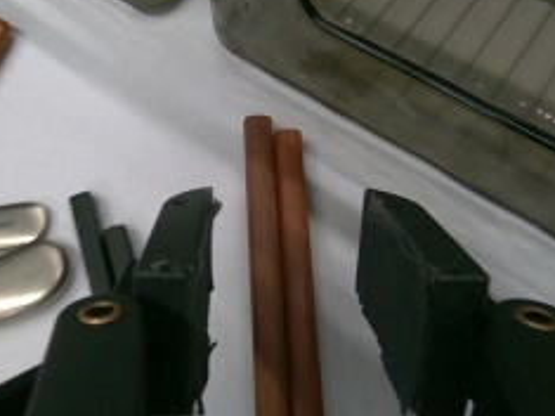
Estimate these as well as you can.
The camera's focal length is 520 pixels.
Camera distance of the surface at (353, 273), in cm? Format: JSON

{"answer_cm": 13.1}

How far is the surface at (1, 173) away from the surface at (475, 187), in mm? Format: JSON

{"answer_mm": 131}

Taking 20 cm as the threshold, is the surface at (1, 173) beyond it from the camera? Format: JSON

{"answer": false}

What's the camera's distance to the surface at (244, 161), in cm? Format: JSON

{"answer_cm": 14.3}

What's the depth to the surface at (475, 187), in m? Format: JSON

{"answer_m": 0.136}

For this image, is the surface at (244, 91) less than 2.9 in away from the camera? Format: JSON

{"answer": false}

